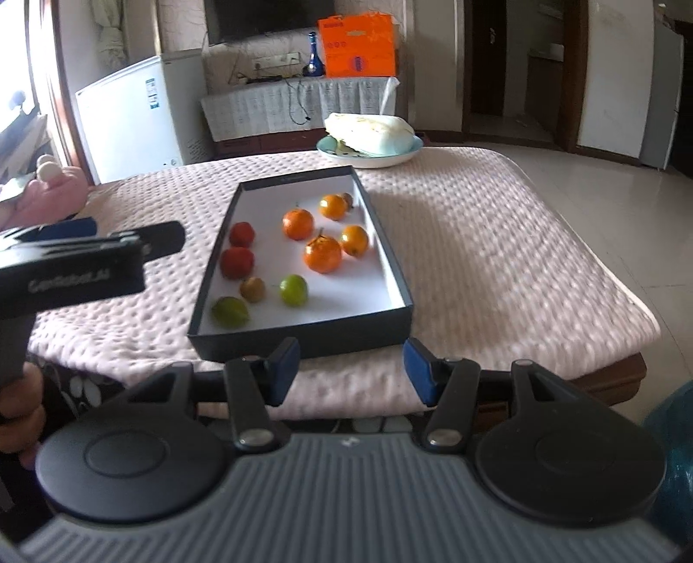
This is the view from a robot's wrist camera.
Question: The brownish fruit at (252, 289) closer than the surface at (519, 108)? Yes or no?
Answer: Yes.

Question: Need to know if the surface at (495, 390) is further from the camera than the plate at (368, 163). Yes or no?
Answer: No.

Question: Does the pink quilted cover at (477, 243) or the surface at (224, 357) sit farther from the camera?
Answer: The pink quilted cover at (477, 243) lies farther out.

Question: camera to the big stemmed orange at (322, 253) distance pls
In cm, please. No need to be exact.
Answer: Estimated at 31 centimetres.

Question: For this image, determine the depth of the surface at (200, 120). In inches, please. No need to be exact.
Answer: 74 inches.

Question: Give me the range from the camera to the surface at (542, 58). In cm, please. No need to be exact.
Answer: Maybe 227 centimetres.

